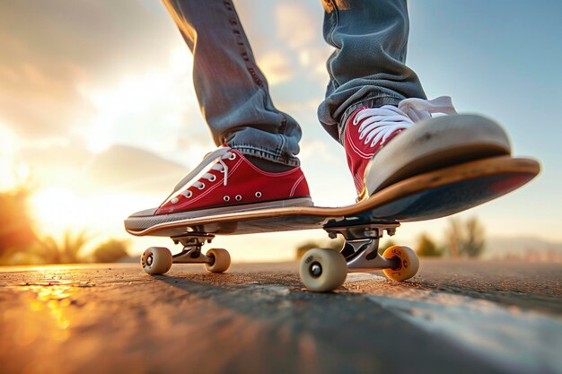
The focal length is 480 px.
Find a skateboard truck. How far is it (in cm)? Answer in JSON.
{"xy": [364, 246], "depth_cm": 58.4}
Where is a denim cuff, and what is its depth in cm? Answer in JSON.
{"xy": [266, 153], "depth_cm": 73.4}
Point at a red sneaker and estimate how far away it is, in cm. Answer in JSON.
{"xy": [225, 190], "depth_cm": 71.8}
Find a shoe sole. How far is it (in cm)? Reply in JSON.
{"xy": [152, 219], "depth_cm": 78.4}
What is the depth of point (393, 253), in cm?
66.4
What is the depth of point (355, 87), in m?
0.65
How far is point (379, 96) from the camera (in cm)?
63.2
